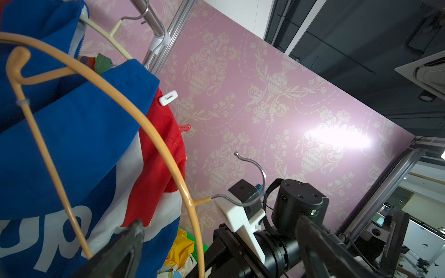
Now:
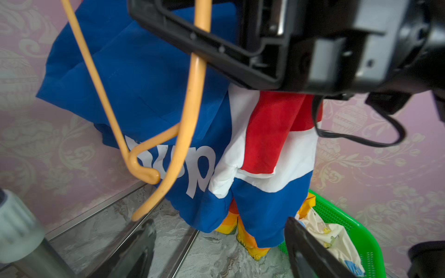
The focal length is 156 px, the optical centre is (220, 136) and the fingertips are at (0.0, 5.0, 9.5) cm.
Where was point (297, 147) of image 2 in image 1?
[167, 203]
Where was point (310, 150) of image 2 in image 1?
[177, 202]
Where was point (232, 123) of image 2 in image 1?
[116, 188]
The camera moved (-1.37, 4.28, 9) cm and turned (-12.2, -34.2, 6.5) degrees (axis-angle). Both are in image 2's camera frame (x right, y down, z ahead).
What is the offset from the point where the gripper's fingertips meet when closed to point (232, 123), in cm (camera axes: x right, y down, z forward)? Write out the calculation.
In image 1: (116, 188)
Lens distortion: small, but non-square pixels can throw off triangulation
Depth by eye ≈ 22.1 cm
Right of the camera = (x - centre x) · depth / focal length = (232 - 220) · 22.1 / 156 = 1.7 cm
Down from the camera = (y - centre y) · depth / focal length = (123 - 136) · 22.1 / 156 = -1.8 cm
From the fingertips = (right, down, depth) - fingertips = (1.7, -1.8, 22.1) - (0.0, 5.0, 9.5) = (1.7, -6.8, 12.6) cm
If I closed now, would that point be between the fingertips? no
